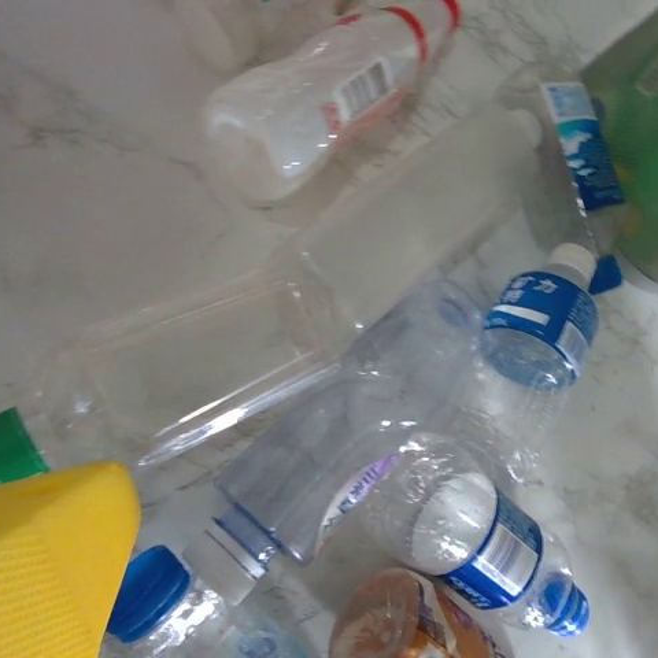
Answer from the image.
Suppose the picture is shown in a mirror. Does the blue cap @ (156, 581) then appear on the right?
Options: yes | no
Answer: yes
Should the camera swing left or right to carry the blue cap @ (156, 581) away from the centre of the view?
Options: left | right
Answer: right
